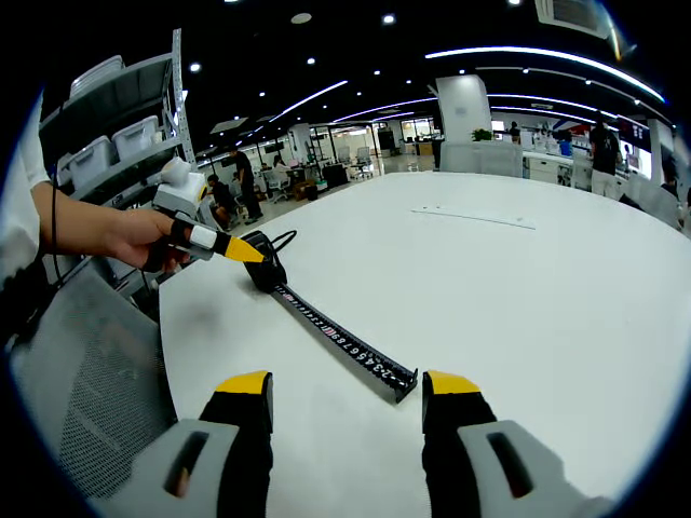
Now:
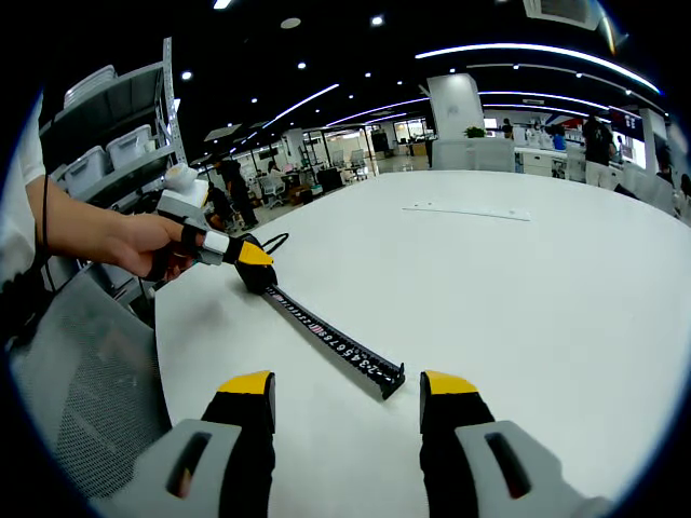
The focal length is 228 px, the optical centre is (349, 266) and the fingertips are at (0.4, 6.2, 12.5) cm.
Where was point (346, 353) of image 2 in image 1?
[359, 356]
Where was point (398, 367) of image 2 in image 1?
[412, 372]
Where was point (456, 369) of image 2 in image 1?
[458, 370]
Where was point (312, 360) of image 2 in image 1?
[324, 362]
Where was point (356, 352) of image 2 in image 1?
[370, 356]
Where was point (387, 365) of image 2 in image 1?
[400, 370]
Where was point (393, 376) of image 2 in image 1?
[406, 380]
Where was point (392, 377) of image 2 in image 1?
[405, 381]
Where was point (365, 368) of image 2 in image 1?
[379, 372]
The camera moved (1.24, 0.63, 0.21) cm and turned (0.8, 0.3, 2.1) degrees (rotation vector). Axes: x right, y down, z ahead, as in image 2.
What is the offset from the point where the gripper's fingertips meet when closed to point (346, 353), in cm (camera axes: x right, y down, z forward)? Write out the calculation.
Same point in image 1: (359, 356)
Lens distortion: too large to triangulate
Estimated depth ≈ 18.5 cm
Right of the camera ≈ -0.3 cm
Down from the camera ≈ 7.5 cm
Offset = (right, down, depth) - fingertips = (-0.3, 7.5, 18.5) - (0.4, 6.2, 12.5) = (-0.7, 1.3, 6.0) cm
Would closing now pinch that exact spot? no
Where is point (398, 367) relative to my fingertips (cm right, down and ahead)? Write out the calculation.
Same point in image 1: (412, 372)
Lens distortion: too large to triangulate
Estimated depth ≈ 15.4 cm
Right of the camera ≈ 3.7 cm
Down from the camera ≈ 7.5 cm
Offset = (right, down, depth) - fingertips = (3.7, 7.5, 15.4) - (0.4, 6.2, 12.5) = (3.3, 1.3, 2.9) cm
Would closing now pinch that exact spot? no
